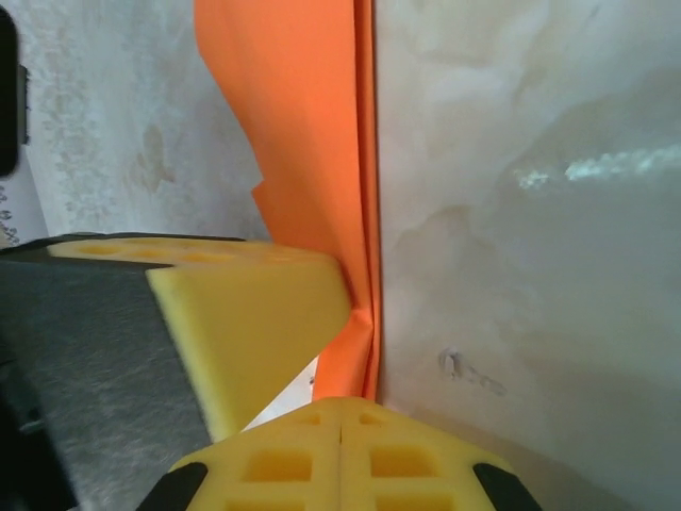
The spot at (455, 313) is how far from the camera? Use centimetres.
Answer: Around 7.5 cm.
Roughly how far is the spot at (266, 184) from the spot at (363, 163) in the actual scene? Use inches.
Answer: Around 1.5 in.
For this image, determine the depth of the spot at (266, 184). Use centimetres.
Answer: Around 11.2 cm.
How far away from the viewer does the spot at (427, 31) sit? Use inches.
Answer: Around 2.6 in.
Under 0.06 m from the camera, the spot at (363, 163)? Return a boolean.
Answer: False
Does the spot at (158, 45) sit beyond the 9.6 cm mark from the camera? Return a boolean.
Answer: True
